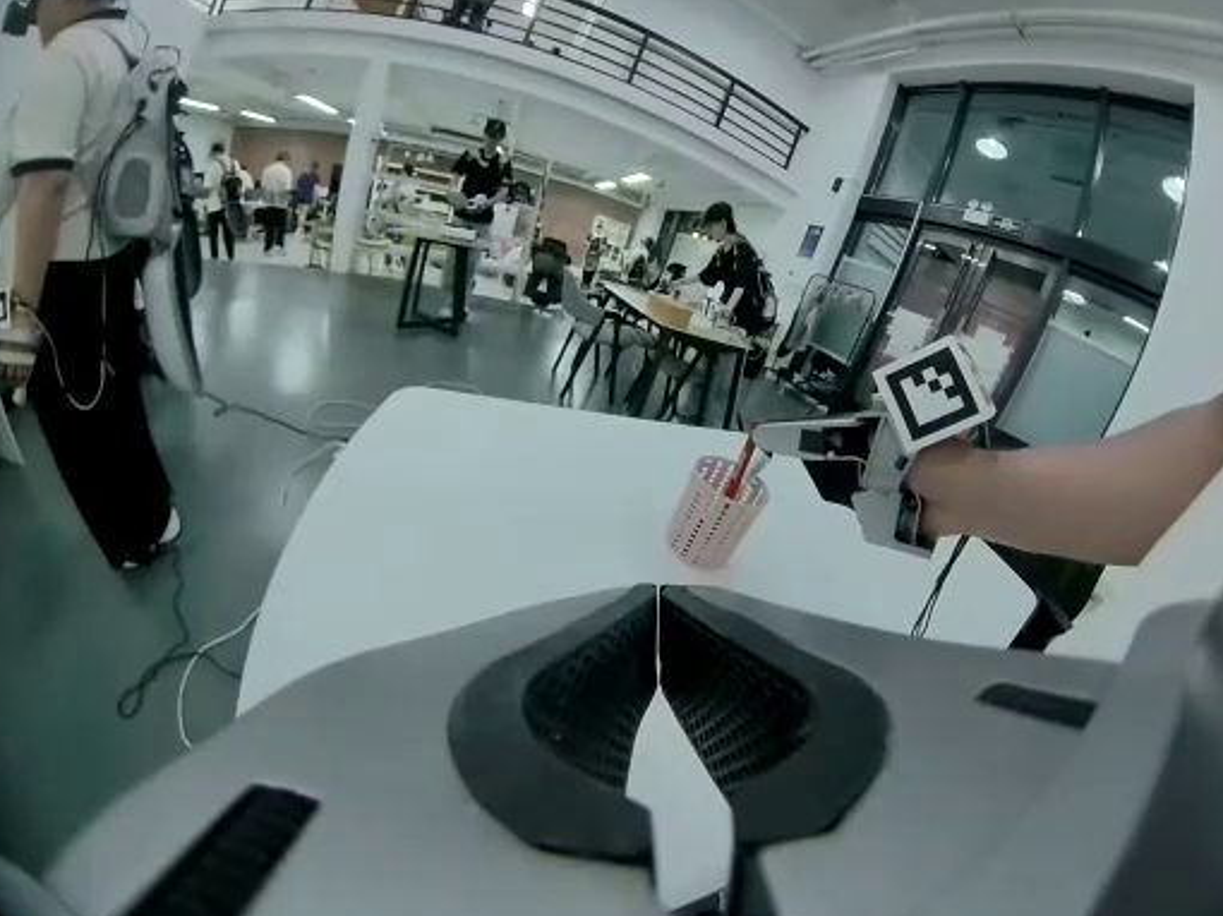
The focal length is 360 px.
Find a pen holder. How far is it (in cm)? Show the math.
Location: (713, 514)
Edge pixels: (682, 498), (746, 530)
Size in the image = √((746 − 682)² + (530 − 498)²) = 72 px
True size ≈ 7.8 cm
Depth = focal length × true size / size in the image = 360 × 7.8 / 72 = 39.0 cm
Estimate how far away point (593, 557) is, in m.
0.354
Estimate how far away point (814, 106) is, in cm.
418.9
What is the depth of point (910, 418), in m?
0.224
